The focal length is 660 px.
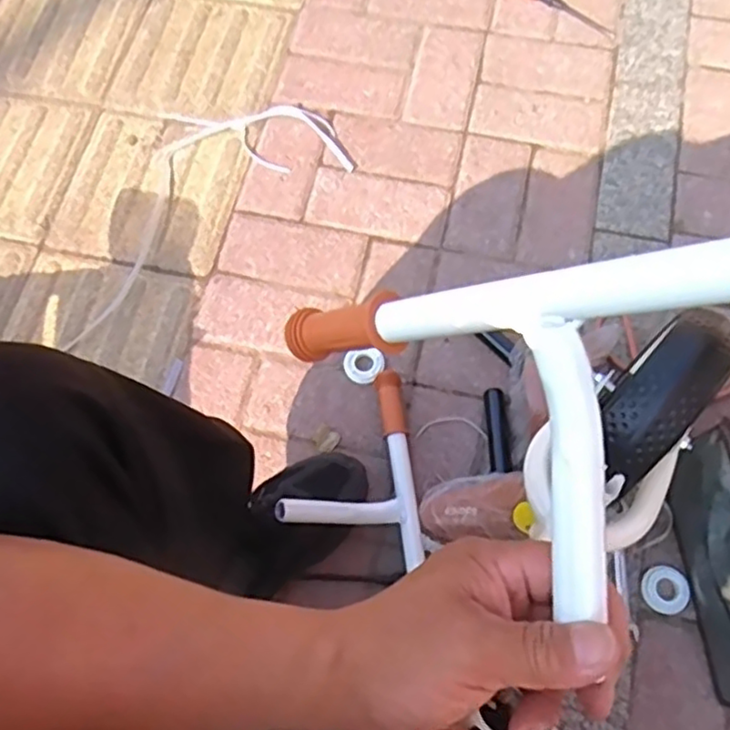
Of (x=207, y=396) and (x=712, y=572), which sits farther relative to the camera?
(x=207, y=396)

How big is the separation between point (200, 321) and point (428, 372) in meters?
0.302

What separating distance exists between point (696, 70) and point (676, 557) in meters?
0.698

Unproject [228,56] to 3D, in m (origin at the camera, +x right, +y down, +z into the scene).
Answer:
(-0.204, -0.462, 0.996)

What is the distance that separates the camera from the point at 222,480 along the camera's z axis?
22.91 inches

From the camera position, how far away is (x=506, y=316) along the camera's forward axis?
0.294m

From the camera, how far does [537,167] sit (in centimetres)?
93.3

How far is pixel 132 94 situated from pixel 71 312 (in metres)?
0.351

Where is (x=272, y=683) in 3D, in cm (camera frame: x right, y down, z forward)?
(-3.8, 13.2, 27.6)

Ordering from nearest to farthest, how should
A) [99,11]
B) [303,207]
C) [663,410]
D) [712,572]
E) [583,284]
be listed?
[583,284] < [663,410] < [712,572] < [303,207] < [99,11]

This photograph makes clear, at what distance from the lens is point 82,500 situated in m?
0.355

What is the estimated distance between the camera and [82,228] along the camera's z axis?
917mm

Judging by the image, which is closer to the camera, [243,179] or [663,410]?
[663,410]

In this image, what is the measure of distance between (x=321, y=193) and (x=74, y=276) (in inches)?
13.86

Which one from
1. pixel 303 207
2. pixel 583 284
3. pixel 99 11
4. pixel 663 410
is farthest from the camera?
pixel 99 11

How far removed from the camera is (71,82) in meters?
0.986

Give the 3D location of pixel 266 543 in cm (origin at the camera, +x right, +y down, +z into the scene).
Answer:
(-9.5, 17.3, 64.2)

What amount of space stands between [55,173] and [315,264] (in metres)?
0.396

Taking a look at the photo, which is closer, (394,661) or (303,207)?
(394,661)

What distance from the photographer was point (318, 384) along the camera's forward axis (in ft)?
2.732

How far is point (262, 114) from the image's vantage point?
38.08 inches

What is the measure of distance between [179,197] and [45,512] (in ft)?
2.170

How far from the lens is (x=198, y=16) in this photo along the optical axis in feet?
3.346
